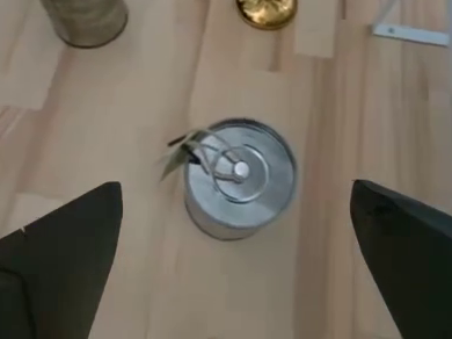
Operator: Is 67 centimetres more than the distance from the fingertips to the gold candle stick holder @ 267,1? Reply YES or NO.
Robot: YES
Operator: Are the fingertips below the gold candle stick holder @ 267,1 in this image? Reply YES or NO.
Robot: YES
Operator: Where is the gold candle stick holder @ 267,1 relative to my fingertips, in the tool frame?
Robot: 5.6 centimetres to the right, 4.6 centimetres up and 32.4 centimetres forward
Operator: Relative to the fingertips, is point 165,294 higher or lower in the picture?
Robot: lower
